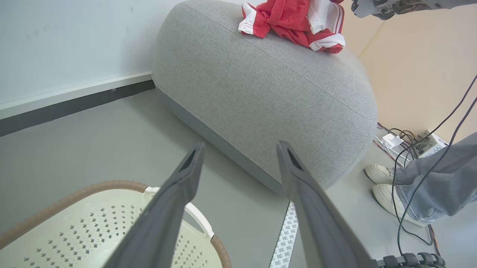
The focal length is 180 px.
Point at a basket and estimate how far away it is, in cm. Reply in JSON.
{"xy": [111, 184], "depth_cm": 23.9}
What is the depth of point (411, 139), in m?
1.147
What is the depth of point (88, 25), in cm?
37.3
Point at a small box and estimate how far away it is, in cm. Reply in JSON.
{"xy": [424, 141], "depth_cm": 107.8}
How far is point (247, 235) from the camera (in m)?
0.408
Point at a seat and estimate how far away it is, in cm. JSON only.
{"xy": [268, 93], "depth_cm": 36.5}
